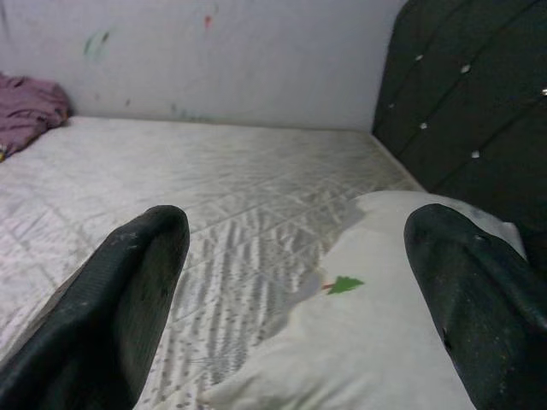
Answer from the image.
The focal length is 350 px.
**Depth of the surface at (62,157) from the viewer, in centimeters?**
About 103.0 centimeters from the camera.

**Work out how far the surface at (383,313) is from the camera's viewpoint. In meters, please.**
Looks like 0.398 meters.

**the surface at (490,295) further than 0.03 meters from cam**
yes

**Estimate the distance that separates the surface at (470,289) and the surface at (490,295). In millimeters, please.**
6 millimeters

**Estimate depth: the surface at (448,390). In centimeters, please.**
I'd say 32.8 centimeters.

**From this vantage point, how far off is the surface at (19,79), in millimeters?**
About 1292 millimeters from the camera.

